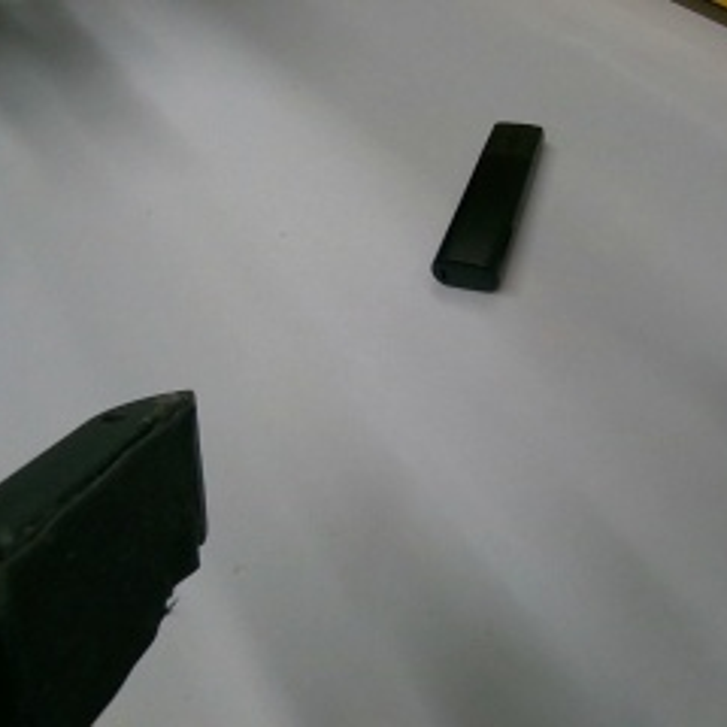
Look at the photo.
Query: i need the depth for the small black bar at x=468, y=265
Result: 17.3 centimetres
Query: What would you say the width of the small black bar at x=468, y=265 is?
Result: 1.6 centimetres
